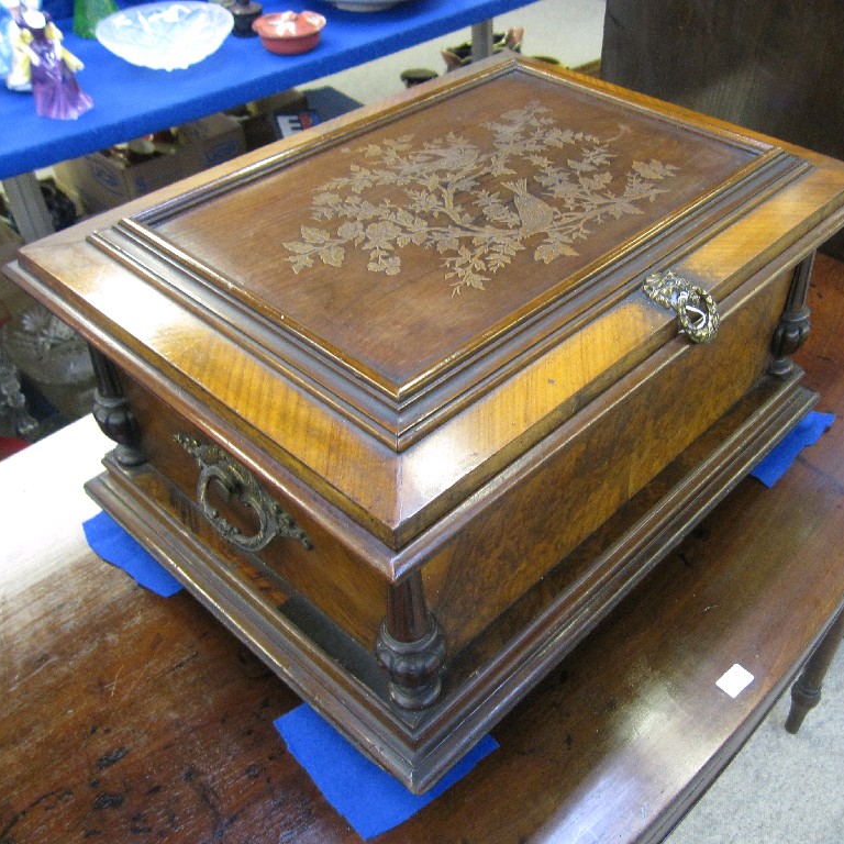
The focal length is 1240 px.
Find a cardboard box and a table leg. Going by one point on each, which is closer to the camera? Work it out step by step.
Cardboard box: at (153, 171), depth ≈ 151.7 cm
Table leg: at (822, 658), depth ≈ 104.1 cm
Compare the depths: 104.1 < 151.7
Closer: table leg
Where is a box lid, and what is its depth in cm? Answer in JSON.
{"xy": [434, 278], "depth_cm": 76.9}
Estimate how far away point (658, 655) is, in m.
0.829
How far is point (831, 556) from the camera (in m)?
0.883
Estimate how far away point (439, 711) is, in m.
0.745
